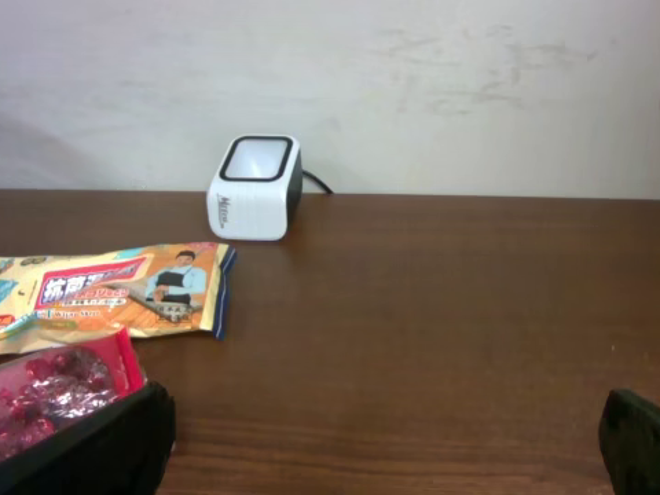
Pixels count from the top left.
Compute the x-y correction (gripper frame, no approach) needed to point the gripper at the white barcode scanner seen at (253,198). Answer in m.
0.146 metres left, 0.083 metres down

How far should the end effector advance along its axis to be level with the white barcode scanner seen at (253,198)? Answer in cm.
about 39.1 centimetres

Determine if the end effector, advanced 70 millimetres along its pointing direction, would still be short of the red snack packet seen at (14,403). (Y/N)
Y

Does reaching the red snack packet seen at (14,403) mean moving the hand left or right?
left

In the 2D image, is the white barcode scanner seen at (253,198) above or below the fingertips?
above

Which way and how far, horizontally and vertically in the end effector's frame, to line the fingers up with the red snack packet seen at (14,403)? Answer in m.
0.212 metres left, 0.115 metres down

